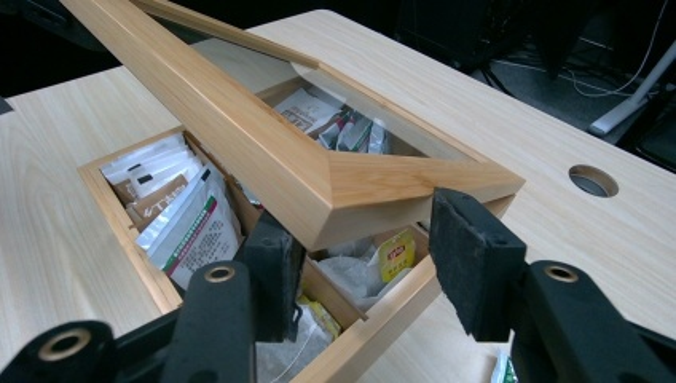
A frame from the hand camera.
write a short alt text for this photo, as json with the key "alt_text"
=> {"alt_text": "a robot gripper at the lid of a wooden box holding packets in compartments, on a light wood desk"}
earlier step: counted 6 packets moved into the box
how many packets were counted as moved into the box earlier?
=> 6 packets
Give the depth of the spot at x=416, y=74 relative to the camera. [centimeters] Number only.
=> 51.6
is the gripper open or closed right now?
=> the gripper is open, with a gap between its two fingers.
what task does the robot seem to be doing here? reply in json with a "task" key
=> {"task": "opening or closing the lid of a wooden box of packets"}
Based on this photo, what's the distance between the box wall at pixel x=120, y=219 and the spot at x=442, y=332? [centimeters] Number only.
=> 23.8
